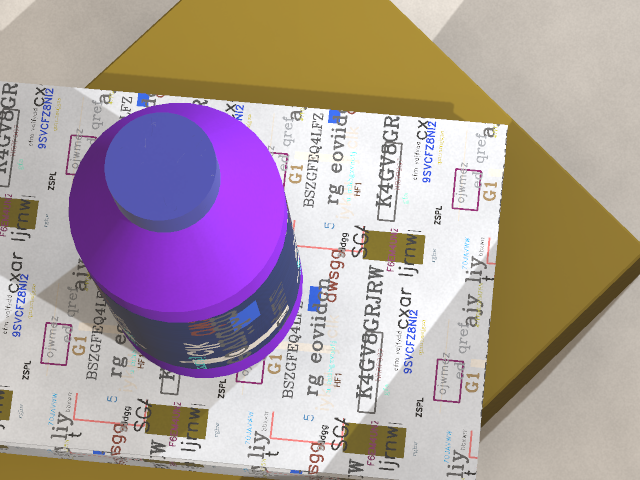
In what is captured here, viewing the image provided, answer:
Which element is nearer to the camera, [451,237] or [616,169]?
[451,237]

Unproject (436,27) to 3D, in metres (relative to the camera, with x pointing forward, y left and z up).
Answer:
(0.898, -0.040, 0.073)

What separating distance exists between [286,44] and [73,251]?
101 mm

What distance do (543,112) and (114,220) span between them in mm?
224

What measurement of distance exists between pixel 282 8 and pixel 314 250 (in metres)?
0.09

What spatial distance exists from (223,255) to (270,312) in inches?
2.46

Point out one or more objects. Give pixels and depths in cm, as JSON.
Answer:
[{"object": "bottle", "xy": [188, 238], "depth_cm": 70.8}]

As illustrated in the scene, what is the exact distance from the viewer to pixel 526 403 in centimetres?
86.4

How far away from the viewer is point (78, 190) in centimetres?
73.1

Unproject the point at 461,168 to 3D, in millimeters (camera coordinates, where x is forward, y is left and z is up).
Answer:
(831, -45, 23)

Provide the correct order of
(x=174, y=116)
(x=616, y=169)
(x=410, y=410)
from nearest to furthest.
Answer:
1. (x=174, y=116)
2. (x=410, y=410)
3. (x=616, y=169)

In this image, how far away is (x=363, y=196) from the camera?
2.723 feet

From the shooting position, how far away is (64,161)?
32.98 inches

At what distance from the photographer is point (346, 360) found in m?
0.82

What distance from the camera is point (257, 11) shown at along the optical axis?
86.6 centimetres

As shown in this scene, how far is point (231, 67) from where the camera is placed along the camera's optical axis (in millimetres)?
861

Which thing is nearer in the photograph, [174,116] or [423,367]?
[174,116]

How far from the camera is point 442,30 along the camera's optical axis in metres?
0.90
